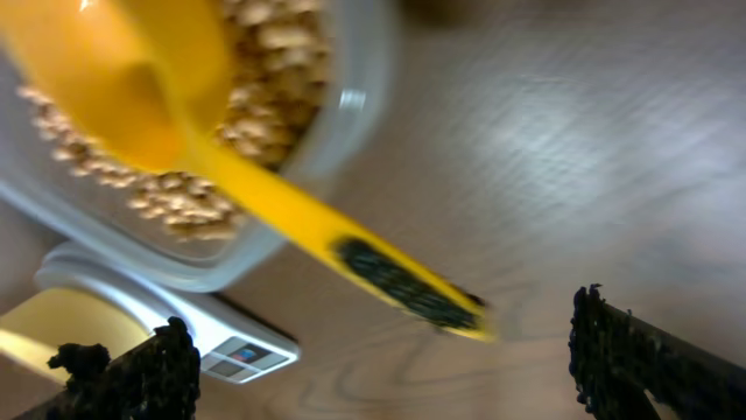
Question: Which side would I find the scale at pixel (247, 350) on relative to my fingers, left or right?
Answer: left

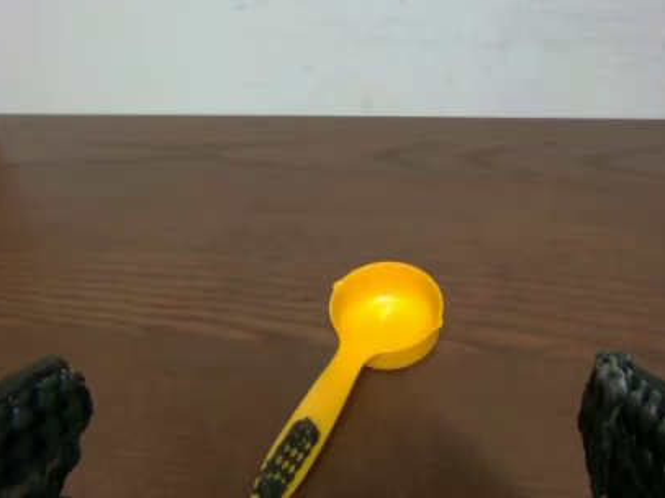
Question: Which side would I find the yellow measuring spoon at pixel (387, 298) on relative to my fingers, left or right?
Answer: right

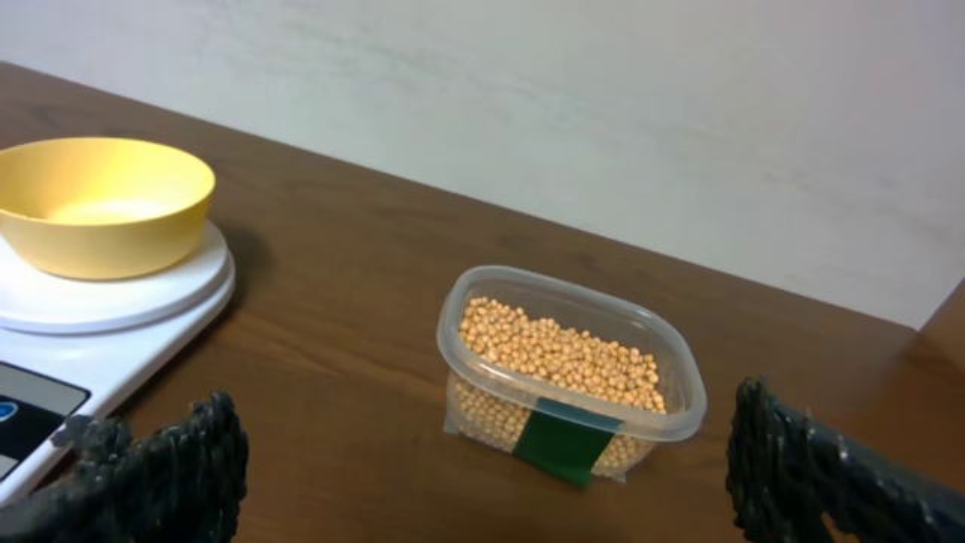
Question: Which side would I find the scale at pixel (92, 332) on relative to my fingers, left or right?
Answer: left

